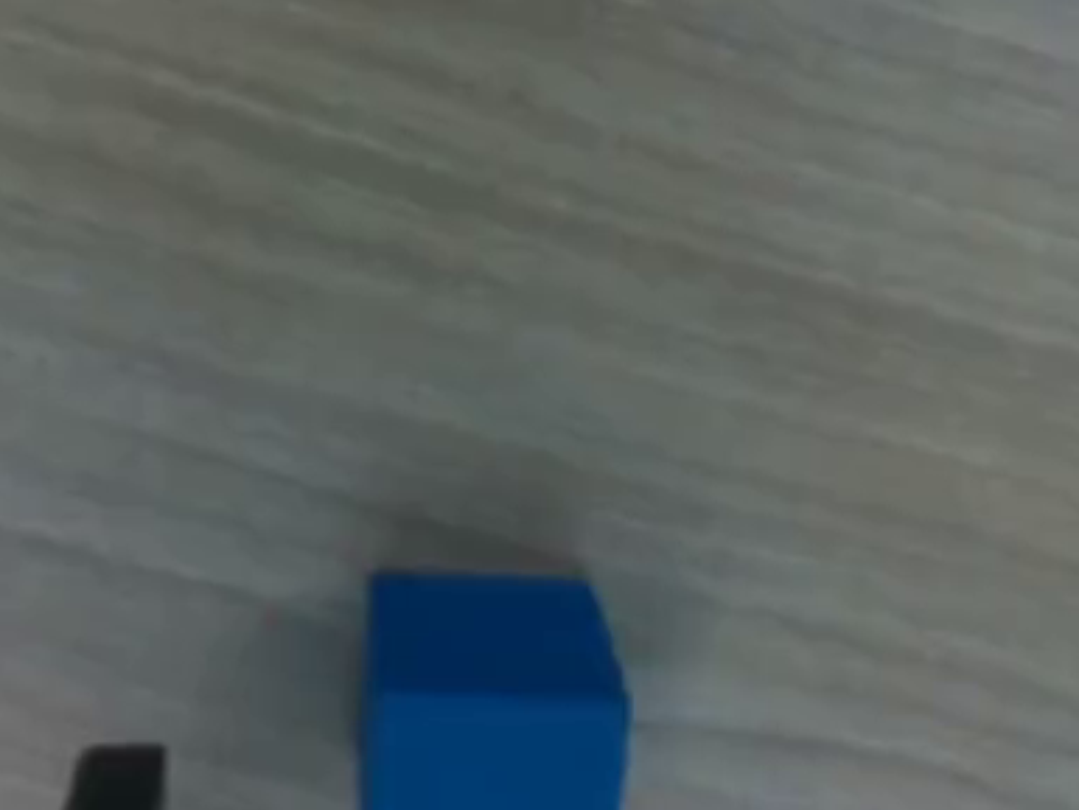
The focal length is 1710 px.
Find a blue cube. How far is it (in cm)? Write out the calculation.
Position in the image: (494, 735)
Edges: (366, 715), (630, 721)
Size in the image = sqrt((630 - 366)**2 + (721 - 715)**2) = 264 px
Physical size ~ 2.6 cm
Distance = focal length * physical size / size in the image = 1710 * 2.6 / 264 = 16.8 cm
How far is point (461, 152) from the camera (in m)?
0.181
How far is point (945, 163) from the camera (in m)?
0.182
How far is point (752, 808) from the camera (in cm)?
20.5
